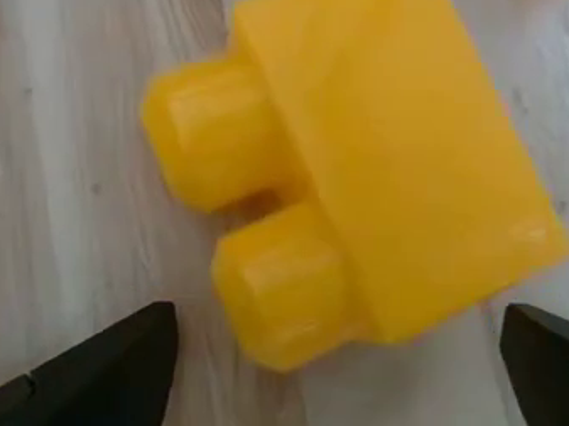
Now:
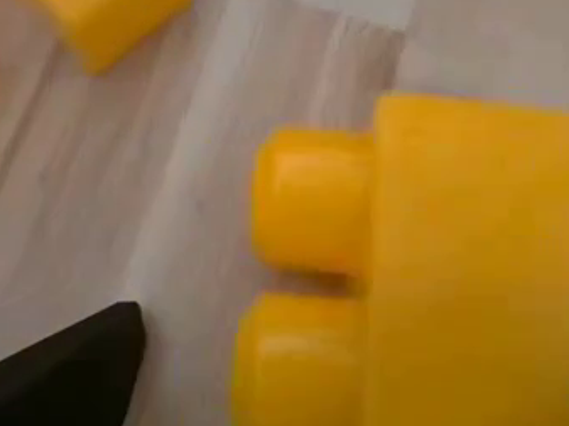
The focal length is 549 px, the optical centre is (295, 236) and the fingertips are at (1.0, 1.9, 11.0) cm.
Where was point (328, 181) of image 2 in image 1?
[225, 109]
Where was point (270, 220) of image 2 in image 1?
[189, 169]
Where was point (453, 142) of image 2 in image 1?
[321, 15]
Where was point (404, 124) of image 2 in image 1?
[268, 22]
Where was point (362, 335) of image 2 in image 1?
[326, 225]
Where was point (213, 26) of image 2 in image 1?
out of view
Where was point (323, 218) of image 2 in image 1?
[236, 141]
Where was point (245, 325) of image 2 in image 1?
[223, 271]
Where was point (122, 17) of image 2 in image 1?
out of view
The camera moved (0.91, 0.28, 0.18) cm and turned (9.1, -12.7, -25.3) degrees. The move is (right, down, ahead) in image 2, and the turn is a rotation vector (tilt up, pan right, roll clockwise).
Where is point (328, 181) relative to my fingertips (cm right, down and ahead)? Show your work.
In image 1: (225, 109)
Lens distortion: small
Corrected for the turn = (225, 109) rotated by (-9.1, 12.7, 25.3) degrees = (385, 205)
Disparity in x = 385 - 328 = 57 px
Pixels from centre = 385 - 295 = 90 px
Depth = (focal length * move right - pixels from centre * move ahead) / disparity = (549 * 0.91 - 90 * 0.18) / 57 = (499.59 - 16.2) / 57 = 483.39 / 57 = 8.5 cm
Right of the camera = (x - centre x) * depth / focal length = (328 - 295) * 8.5 / 549 = 0.5 cm
Down from the camera = (y - centre y) * depth / focal length = (181 - 236) * 8.5 / 549 = -0.9 cm
From the fingertips = (right, down, depth) - fingertips = (0.5, -0.9, 8.5) - (1.0, 1.9, 11.0) = (-0.5, -2.8, -2.5) cm
Between the fingers? no
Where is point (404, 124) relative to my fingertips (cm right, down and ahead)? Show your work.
In image 1: (268, 22)
Lens distortion: small
Corrected for the turn = (268, 22) rotated by (-9.1, 12.7, 25.3) degrees = (460, 145)
Disparity in x = 460 - 404 = 56 px
Pixels from centre = 460 - 295 = 165 px
Depth = (focal length * move right - pixels from centre * move ahead) / disparity = (549 * 0.91 - 165 * 0.18) / 56 = (499.59 - 29.7) / 56 = 469.89 / 56 = 8.4 cm
Right of the camera = (x - centre x) * depth / focal length = (404 - 295) * 8.4 / 549 = 1.7 cm
Down from the camera = (y - centre y) * depth / focal length = (124 - 236) * 8.4 / 549 = -1.7 cm
From the fingertips = (right, down, depth) - fingertips = (1.7, -1.7, 8.4) - (1.0, 1.9, 11.0) = (0.7, -3.6, -2.6) cm
Between the fingers? no
